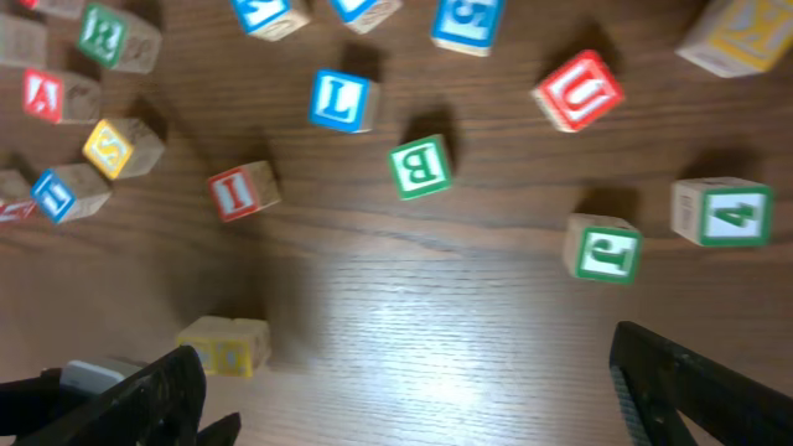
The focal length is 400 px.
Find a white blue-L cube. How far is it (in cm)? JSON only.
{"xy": [345, 97], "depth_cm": 22.5}
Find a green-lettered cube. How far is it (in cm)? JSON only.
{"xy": [722, 206], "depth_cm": 19.8}
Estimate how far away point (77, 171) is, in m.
0.296
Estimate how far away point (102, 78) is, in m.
0.289
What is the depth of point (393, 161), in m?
0.228
